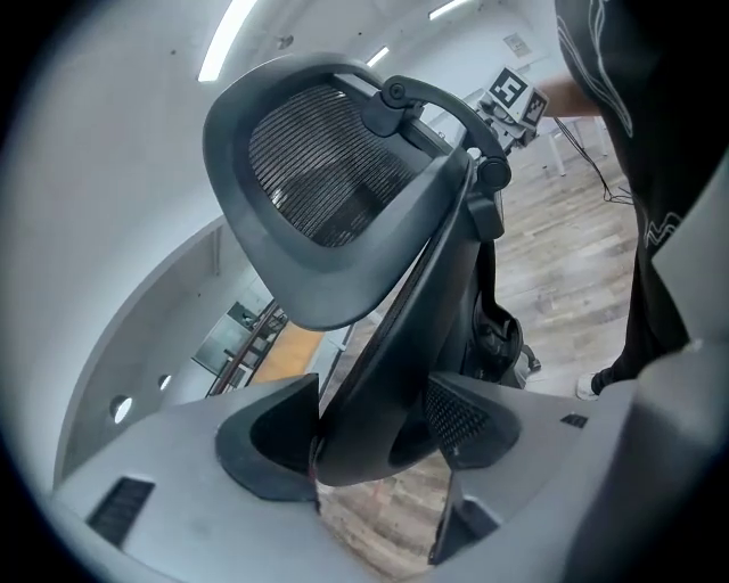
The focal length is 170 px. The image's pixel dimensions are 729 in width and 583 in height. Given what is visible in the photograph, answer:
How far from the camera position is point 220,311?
5.658 meters

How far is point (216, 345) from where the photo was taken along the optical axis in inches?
227.21

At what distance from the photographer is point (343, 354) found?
2.082 m

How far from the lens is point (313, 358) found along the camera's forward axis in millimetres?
946

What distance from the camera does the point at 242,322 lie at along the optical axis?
6.717 m

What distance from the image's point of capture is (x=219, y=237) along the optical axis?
154.67 inches

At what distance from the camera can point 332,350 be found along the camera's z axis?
81.15 inches

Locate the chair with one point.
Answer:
(332, 183)
